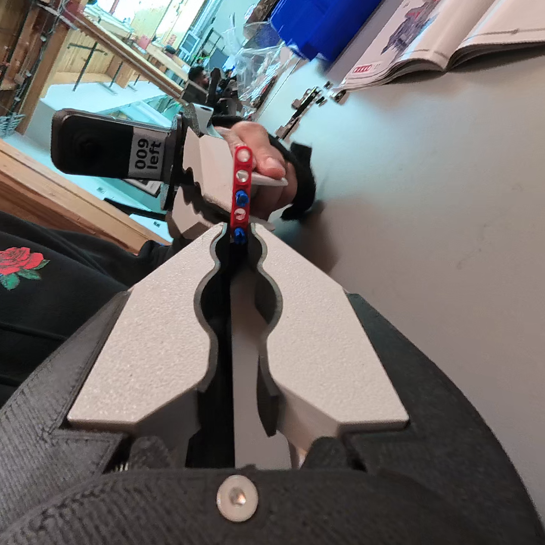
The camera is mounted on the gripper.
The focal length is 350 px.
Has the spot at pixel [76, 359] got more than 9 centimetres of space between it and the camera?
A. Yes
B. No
B. No
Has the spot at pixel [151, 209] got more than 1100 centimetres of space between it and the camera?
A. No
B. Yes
A. No
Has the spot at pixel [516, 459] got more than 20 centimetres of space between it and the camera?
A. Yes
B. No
B. No
